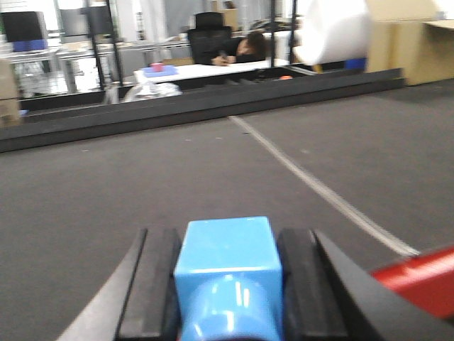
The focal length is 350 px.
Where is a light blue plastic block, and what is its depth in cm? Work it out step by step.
Location: (225, 259)
Edge pixels: (174, 278), (282, 278)
Size in the image = 282 − 174 = 108 px
Actual size ≈ 2.8 cm
Distance from the camera = focal length × actual size ÷ size in the image = 350 × 2.8 ÷ 108 = 9.1 cm
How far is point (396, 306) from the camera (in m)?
0.073
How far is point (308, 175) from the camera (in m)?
0.779
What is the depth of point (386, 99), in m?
1.263
